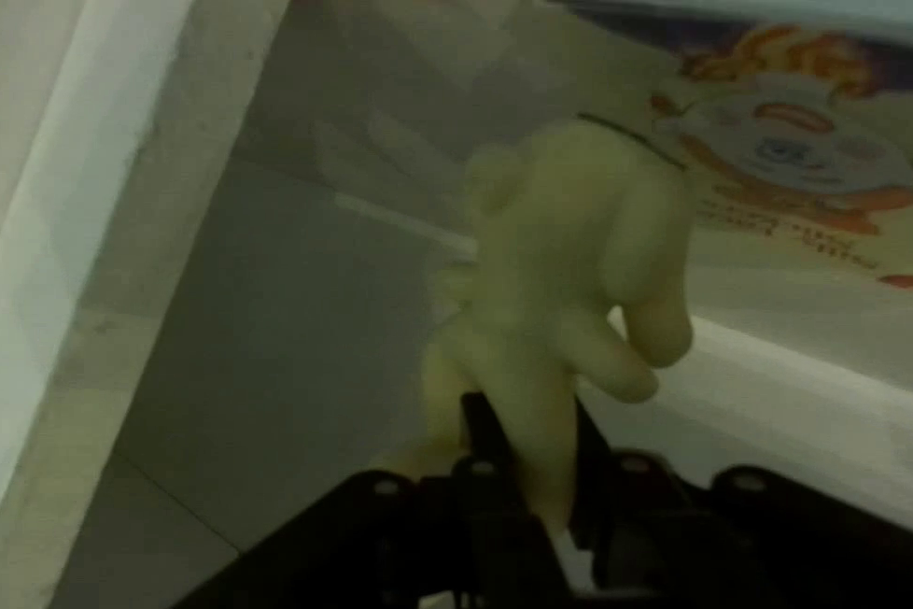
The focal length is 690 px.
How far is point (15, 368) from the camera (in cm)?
18.1
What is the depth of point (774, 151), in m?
0.17
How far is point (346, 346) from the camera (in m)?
0.58
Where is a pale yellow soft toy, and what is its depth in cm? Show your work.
Pixel: (538, 251)
Endpoints: (520, 458), (616, 128)
Apparent span = √((616 − 520)² + (458 − 128)²) = 344 px
Physical span ≈ 6.7 cm
Distance = focal length × physical span ÷ apparent span = 690 × 6.7 ÷ 344 = 13.4 cm
